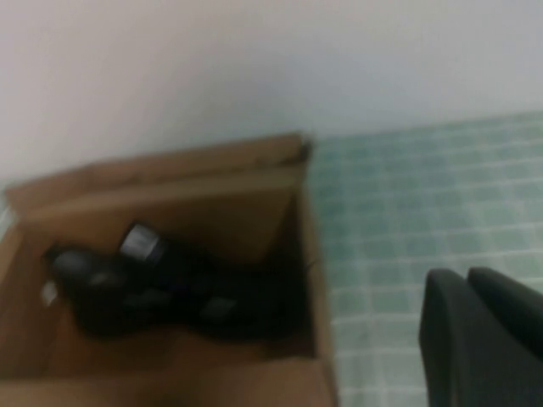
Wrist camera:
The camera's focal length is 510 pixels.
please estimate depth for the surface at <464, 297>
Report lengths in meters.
0.093 m or so.
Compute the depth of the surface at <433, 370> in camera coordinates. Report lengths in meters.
It's about 0.109 m away.
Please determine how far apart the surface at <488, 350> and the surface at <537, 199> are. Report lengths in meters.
I'd say 0.632 m.
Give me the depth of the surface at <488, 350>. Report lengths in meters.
The depth is 0.066 m.
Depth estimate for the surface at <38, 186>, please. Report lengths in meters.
That's 0.558 m.
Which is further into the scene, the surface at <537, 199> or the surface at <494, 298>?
The surface at <537, 199> is deeper.
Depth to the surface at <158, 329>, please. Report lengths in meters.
I'd say 0.568 m.
